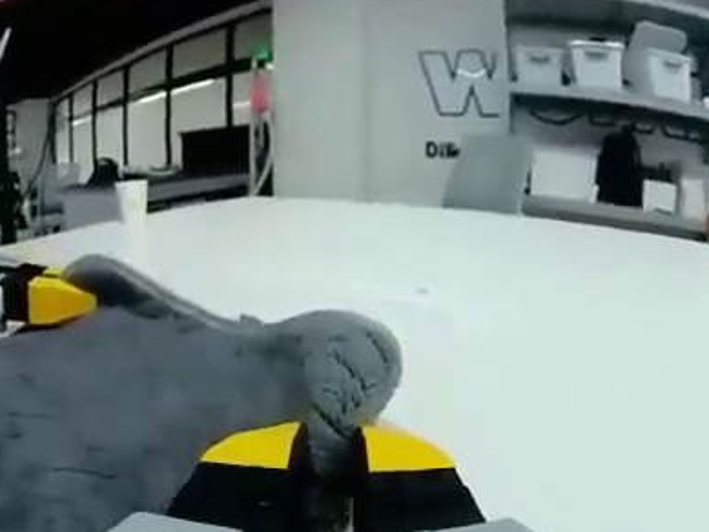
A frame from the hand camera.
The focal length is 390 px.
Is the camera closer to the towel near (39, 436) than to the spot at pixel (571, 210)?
yes
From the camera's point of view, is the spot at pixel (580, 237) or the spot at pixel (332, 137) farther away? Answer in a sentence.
I think the spot at pixel (332, 137).
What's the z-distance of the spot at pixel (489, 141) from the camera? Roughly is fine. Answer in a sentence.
It's 1.72 m away.
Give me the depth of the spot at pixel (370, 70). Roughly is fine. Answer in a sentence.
It's about 2.48 m away.
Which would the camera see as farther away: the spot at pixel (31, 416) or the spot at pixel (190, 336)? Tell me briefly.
the spot at pixel (190, 336)
